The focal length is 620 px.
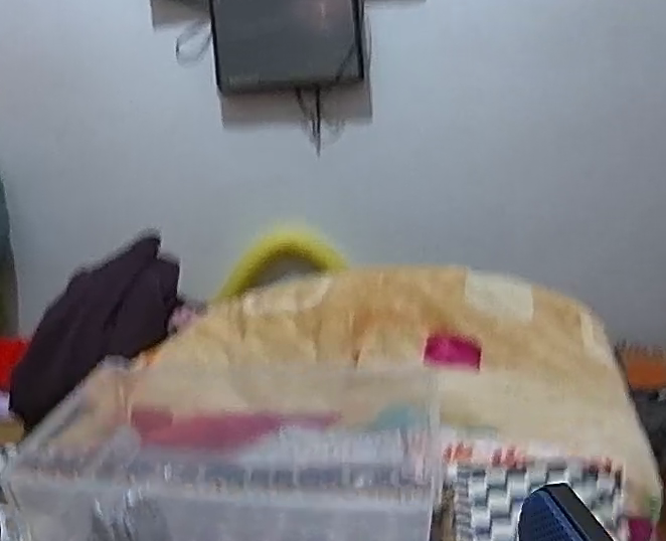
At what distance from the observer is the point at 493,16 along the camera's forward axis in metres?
1.559

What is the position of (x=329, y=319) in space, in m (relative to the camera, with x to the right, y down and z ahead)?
(-0.005, 0.075, 0.964)

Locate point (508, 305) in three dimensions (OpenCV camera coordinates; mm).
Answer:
(280, 52, 963)

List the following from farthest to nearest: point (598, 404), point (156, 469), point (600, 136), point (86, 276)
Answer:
point (600, 136) → point (86, 276) → point (598, 404) → point (156, 469)

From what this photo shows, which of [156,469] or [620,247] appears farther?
[620,247]

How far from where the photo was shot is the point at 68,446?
388mm

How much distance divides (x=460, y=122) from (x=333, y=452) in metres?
1.354

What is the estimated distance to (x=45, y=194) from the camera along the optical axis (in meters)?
1.790

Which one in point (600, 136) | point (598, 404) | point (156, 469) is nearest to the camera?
point (156, 469)

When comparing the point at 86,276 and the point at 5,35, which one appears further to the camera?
the point at 5,35

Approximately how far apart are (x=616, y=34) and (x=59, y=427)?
5.592 ft

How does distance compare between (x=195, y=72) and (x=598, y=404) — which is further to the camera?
(x=195, y=72)

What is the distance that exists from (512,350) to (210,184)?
1114 millimetres

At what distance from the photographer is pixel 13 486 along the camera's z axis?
31.7 centimetres

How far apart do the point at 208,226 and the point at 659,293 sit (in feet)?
4.495

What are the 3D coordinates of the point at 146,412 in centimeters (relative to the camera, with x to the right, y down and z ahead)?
(-14.8, 11.3, 47.1)

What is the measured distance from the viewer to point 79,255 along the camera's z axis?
1833 mm

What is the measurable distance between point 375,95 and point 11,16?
115.3 cm

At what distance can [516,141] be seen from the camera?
1.642 metres

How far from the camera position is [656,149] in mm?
1604

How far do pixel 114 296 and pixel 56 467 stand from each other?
0.741m

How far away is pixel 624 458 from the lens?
0.637 meters

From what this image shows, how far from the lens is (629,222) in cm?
166.7
